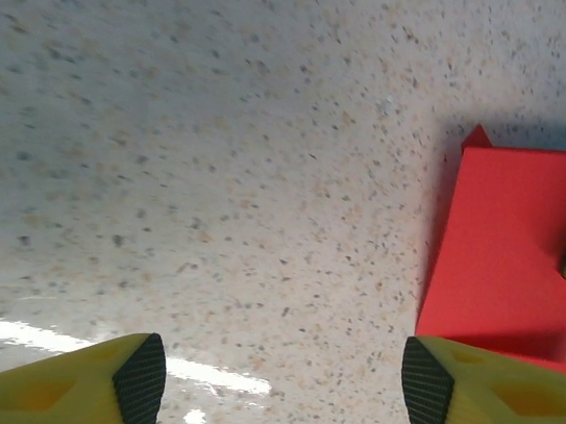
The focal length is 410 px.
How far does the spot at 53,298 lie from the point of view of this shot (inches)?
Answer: Estimated at 5.2 inches.
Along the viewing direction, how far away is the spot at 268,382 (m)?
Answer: It's roughly 0.174 metres from the lens.
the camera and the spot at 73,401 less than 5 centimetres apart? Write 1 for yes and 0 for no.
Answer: 0
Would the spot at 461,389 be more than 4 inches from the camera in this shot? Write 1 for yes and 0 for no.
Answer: 0
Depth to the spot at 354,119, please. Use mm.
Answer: I'd estimate 167 millimetres.
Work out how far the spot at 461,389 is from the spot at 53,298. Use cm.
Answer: That's roughly 12.4 centimetres.
